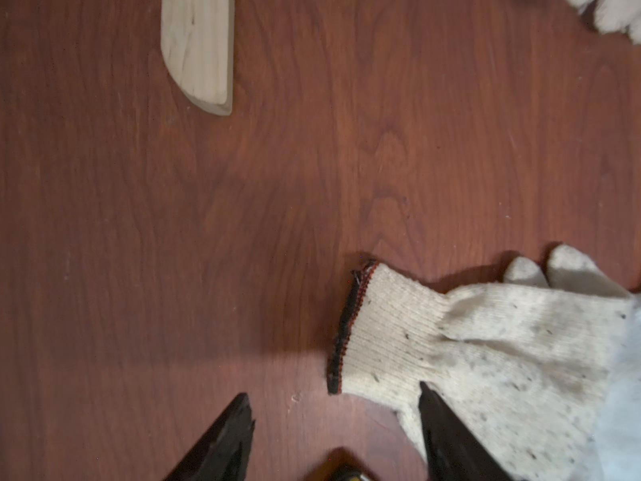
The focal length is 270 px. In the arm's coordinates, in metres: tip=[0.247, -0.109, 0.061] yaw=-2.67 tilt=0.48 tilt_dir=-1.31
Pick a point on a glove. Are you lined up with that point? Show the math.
Glove: pixel (511, 346)
Where the gripper would land: (330, 352)
Error right in the picture ≈ 0.100 m
Error up in the picture ≈ 0.000 m
Picture right, in the arm's axes = (cos(yaw), sin(yaw)) = (cos(-2.67), sin(-2.67)) = (-0.891, -0.454)
Picture up, in the arm's axes = (-sin(yaw), cos(yaw)) = (0.454, -0.891)
Move = error right × picture right + error up × picture up = 0.100 × (-0.891, -0.454) + 0.000 × (0.454, -0.891) = (-0.089, -0.045) m
Goal = tip + move = (0.247, -0.109) + (-0.089, -0.045) = (0.158, -0.154) m
Length of the move = √((-0.089)² + (-0.045)²) = 0.100 m
Lined up (within 0.02 m)? 0.100 ≥ 0.02, so no
